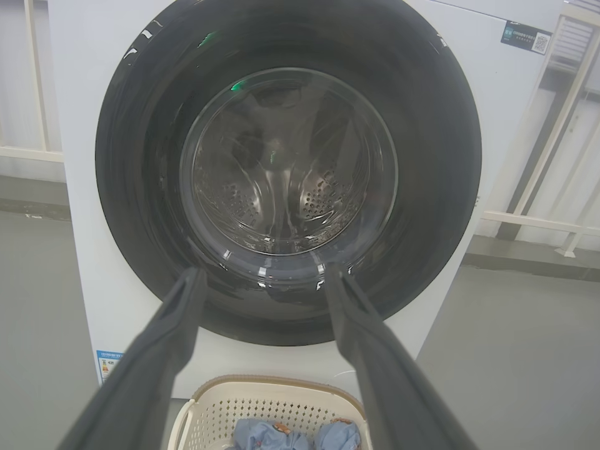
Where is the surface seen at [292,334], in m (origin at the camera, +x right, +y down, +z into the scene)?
(-0.011, 0.171, 0.476)

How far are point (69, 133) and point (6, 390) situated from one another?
0.535m

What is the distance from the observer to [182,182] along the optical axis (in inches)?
16.37

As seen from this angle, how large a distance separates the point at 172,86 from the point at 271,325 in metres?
0.352

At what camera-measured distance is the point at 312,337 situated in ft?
1.577

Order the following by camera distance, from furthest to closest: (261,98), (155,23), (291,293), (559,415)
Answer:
(559,415), (291,293), (261,98), (155,23)

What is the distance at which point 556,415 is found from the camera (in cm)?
74.4

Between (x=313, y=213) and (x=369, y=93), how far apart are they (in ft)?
0.610

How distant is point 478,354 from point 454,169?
2.440ft

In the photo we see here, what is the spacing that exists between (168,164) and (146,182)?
0.036m

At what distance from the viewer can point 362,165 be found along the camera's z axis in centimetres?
45.0

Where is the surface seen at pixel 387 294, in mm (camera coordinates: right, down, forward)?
(130, 103, 468)

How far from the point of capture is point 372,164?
0.444 metres

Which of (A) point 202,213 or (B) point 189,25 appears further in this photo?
(A) point 202,213

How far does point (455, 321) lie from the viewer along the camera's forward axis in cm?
104.4

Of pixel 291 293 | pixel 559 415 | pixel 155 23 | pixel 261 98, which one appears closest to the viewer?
pixel 155 23

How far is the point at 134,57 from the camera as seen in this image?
12.87 inches

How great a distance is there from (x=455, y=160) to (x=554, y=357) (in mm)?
935

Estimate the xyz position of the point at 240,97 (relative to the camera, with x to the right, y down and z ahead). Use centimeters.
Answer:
(-7.4, -15.9, 38.9)

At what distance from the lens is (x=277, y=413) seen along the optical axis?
21.06 inches

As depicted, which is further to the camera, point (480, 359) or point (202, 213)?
point (480, 359)

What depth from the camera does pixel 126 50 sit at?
0.345 metres
